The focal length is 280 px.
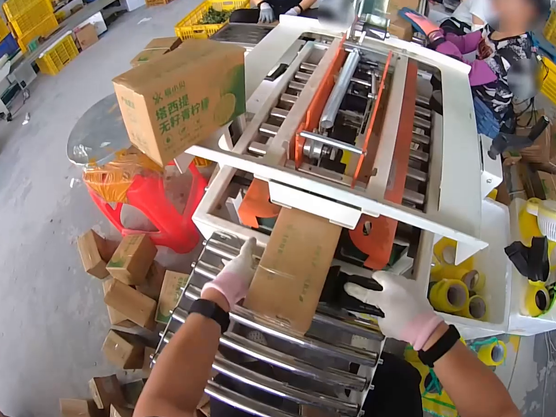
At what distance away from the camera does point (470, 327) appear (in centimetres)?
67.6

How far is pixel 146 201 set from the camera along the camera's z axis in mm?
890

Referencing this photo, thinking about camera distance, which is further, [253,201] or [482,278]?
[482,278]

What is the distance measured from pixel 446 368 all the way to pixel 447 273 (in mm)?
815

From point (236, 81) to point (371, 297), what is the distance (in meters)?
0.39

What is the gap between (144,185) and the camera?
0.83m

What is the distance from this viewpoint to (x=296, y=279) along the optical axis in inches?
15.78

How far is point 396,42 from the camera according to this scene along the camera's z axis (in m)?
0.60

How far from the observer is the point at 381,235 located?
1.601ft

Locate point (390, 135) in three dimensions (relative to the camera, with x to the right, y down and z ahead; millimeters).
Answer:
(193, -126, 451)

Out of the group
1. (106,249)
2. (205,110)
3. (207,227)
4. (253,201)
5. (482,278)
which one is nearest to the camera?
(205,110)

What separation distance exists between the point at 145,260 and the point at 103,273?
0.30 metres

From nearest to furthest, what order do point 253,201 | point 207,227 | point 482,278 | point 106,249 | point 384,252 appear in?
point 384,252 < point 253,201 < point 207,227 < point 482,278 < point 106,249

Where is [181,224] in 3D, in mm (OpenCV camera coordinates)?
(-368, 62, 1034)

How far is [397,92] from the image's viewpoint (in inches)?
20.02

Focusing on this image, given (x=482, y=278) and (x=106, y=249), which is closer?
(x=482, y=278)

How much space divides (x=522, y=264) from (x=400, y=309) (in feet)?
2.60

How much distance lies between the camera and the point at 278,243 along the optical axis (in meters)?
0.43

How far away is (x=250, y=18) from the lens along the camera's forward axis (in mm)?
1547

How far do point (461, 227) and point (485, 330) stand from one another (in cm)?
60.8

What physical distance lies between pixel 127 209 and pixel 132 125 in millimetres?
977

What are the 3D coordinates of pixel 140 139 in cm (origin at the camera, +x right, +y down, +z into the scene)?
(-20.3, -10.1, 37.3)

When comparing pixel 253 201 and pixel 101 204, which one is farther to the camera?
pixel 101 204
